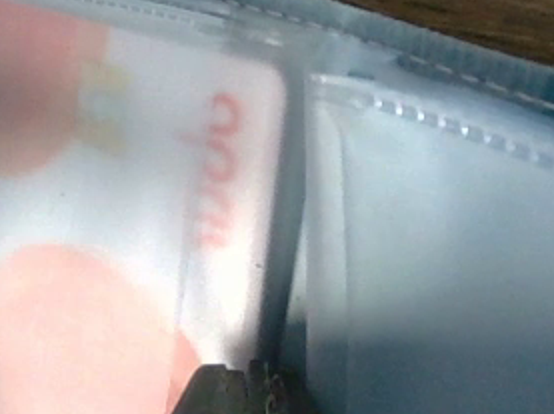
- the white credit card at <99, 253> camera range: 4.1 in
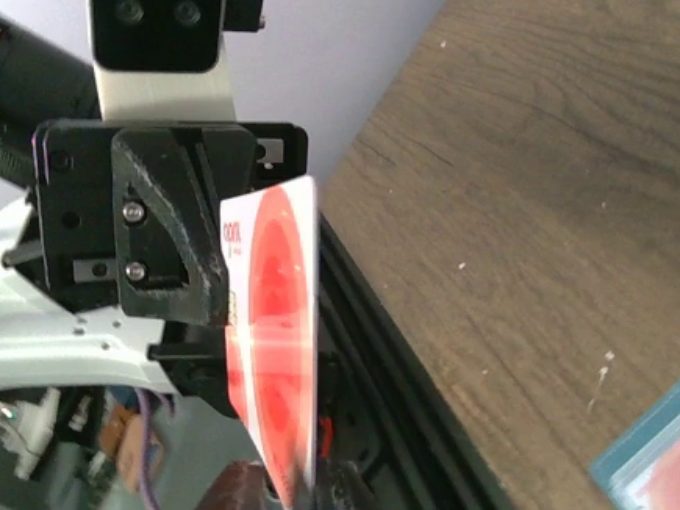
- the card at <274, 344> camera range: 4.6 in
